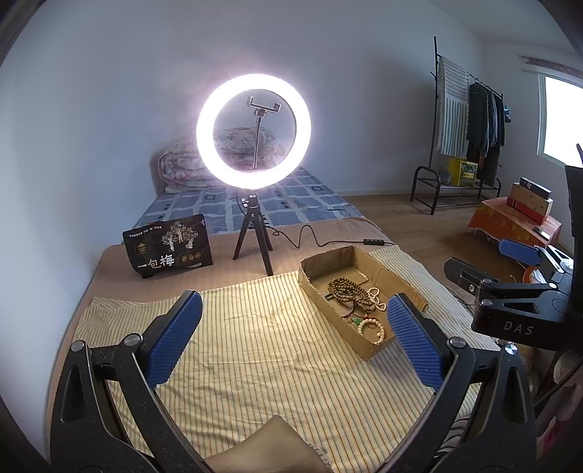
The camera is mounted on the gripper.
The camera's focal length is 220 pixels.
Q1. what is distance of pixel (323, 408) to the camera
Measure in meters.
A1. ~0.261 meters.

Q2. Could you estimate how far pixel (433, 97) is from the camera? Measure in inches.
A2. ~68.7 inches.

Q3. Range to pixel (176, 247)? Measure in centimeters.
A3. ~52.7 centimeters.

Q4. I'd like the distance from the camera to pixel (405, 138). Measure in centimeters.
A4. ~191.1 centimeters.

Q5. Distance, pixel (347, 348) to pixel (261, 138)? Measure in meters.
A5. ~1.121 meters.

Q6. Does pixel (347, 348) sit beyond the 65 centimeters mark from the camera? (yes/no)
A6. No.

